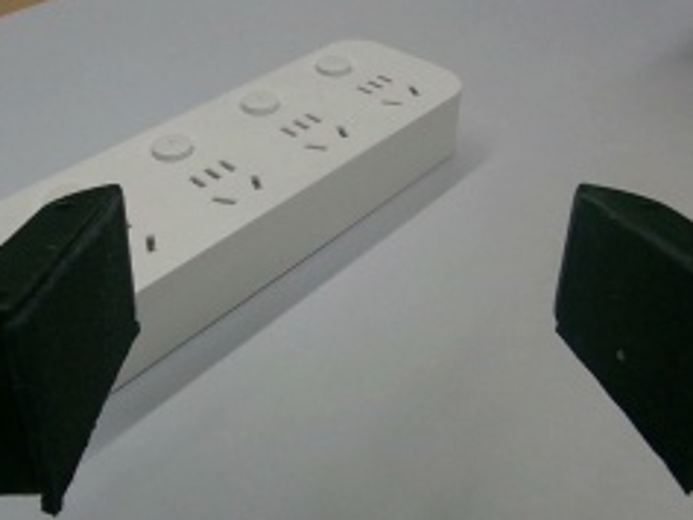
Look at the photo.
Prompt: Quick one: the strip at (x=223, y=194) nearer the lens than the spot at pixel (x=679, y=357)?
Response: No

